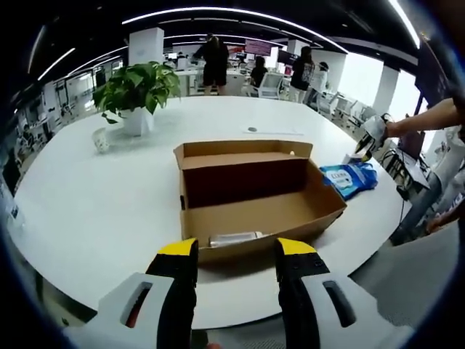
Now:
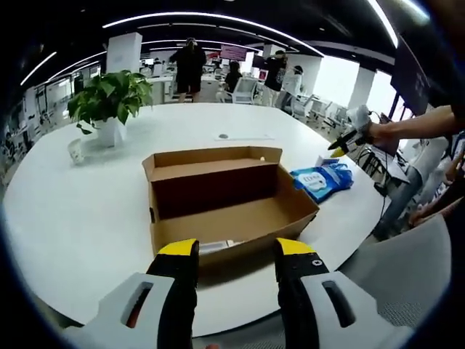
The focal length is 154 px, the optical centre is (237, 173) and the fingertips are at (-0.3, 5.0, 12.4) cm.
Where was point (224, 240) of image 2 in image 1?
[253, 231]
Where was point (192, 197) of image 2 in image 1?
[223, 187]
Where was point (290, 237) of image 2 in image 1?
[309, 234]
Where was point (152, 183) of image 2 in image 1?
[184, 171]
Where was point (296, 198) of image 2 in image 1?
[324, 193]
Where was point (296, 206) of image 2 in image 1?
[324, 202]
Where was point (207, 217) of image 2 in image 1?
[237, 208]
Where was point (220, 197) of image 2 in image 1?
[250, 188]
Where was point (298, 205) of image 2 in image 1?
[327, 201]
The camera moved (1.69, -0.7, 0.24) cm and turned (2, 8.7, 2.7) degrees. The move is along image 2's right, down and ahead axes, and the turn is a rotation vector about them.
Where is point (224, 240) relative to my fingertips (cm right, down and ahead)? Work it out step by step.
In image 1: (253, 231)
Lens distortion: small
With the camera's turn undone = (253, 231) rotated by (-2, -8.7, -2.7) degrees = (232, 237)
Parallax in x = 232 − 224 = 8 px, too small to triangulate
Depth by eye ≈ 28.0 cm
Right of the camera ≈ -2.6 cm
Down from the camera ≈ 13.0 cm
Offset = (right, down, depth) − fingertips = (-2.6, 13.0, 28.0) − (-0.3, 5.0, 12.4) = (-2.3, 8.0, 15.6) cm
Would closing now pinch that exact spot? no
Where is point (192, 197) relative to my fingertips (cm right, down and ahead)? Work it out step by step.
In image 1: (223, 187)
Lens distortion: small
With the camera's turn undone = (223, 187) rotated by (-2, -8.7, -2.7) degrees = (200, 194)
Parallax in x = 200 − 192 = 8 px, too small to triangulate
Depth by eye ≈ 31.0 cm
Right of the camera ≈ -9.4 cm
Down from the camera ≈ 5.0 cm
Offset = (right, down, depth) − fingertips = (-9.4, 5.0, 31.0) − (-0.3, 5.0, 12.4) = (-9.1, 0.0, 18.6) cm
Would closing now pinch that exact spot? no
